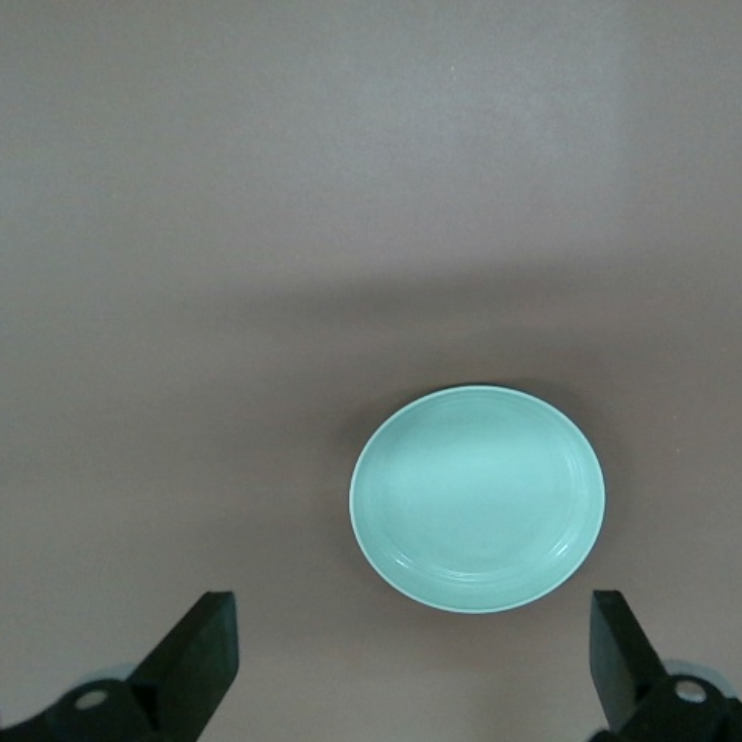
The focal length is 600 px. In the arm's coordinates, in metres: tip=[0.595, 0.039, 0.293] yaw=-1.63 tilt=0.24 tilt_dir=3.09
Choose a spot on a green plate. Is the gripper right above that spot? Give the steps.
Green plate: pixel (478, 498)
Spot straight below the gripper: (437, 330)
Error right in the picture ≈ 0.030 m
Error up in the picture ≈ -0.138 m
Picture right, in the arm's axes = (cos(yaw), sin(yaw)) = (cos(-1.63), sin(-1.63)) = (-0.059, -0.998)
Picture up, in the arm's axes = (-sin(yaw), cos(yaw)) = (0.998, -0.059)
Move = error right × picture right + error up × picture up = 0.030 × (-0.059, -0.998) + (-0.138) × (0.998, -0.059) = (-0.139, -0.022) m
Target = tip + move = (0.595, 0.039) + (-0.139, -0.022) = (0.456, 0.017) m
Length of the move = √((-0.139)² + (-0.022)²) = 0.141 m
Lined up (within 0.02 m)? 0.141 ≥ 0.02, so no
